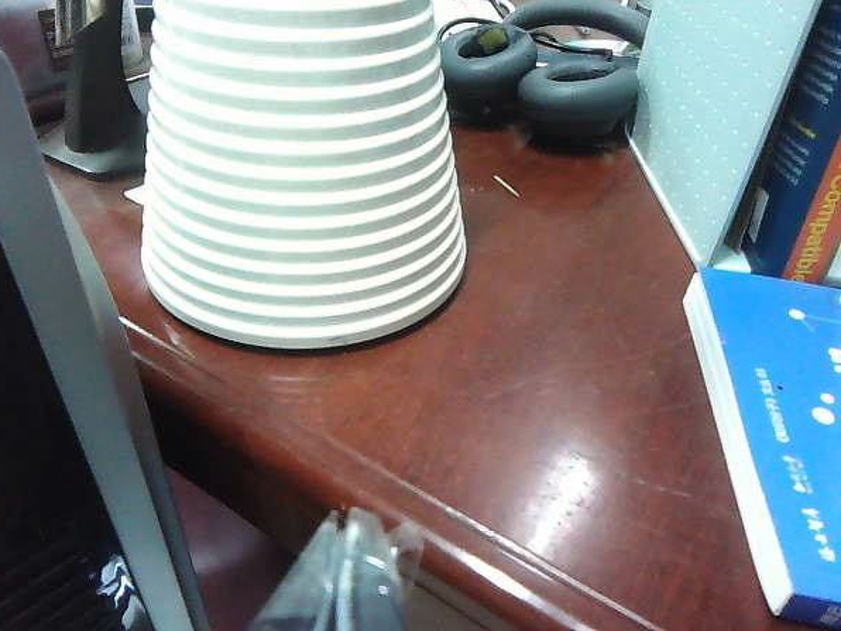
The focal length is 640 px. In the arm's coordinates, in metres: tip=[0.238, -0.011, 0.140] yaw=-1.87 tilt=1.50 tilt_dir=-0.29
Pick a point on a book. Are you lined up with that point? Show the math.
Book: pixel (785, 435)
Spot straight below the gripper: below the picture
Offset right in the picture ~ 0.147 m
Offset up in the picture ~ 0.117 m
Picture right, in the arm's axes = (cos(yaw), sin(yaw)) = (cos(-1.87), sin(-1.87)) = (-0.295, -0.956)
Picture up, in the arm's axes = (-sin(yaw), cos(yaw)) = (0.956, -0.295)
Move = offset right * picture right + offset up * picture up = 0.147 * (-0.295, -0.956) + 0.117 * (0.956, -0.295) = (0.068, -0.175) m
Target = tip + move = (0.238, -0.011) + (0.068, -0.175) = (0.306, -0.186) m
Length of the move = sqrt(0.068**2 + (-0.175)**2) = 0.188 m
Lined up (within 0.02 m)? 0.188 >= 0.02, so no
